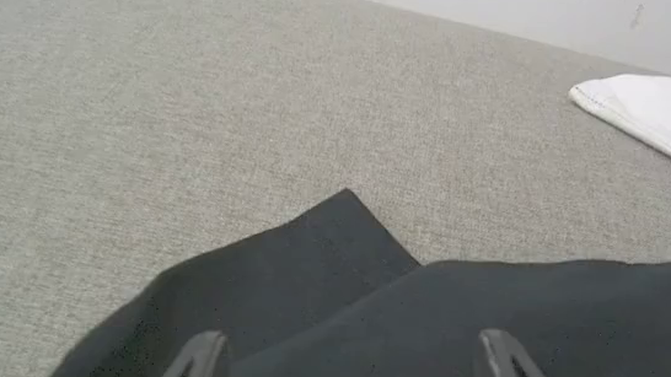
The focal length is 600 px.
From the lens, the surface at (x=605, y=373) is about 6.7 in away.
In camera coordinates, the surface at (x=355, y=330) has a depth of 6.8 in.
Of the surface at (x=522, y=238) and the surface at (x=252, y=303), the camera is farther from the surface at (x=522, y=238).
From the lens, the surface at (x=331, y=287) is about 7.4 in away.
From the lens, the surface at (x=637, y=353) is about 6.8 in away.
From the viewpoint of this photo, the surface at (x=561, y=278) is 7.6 in away.
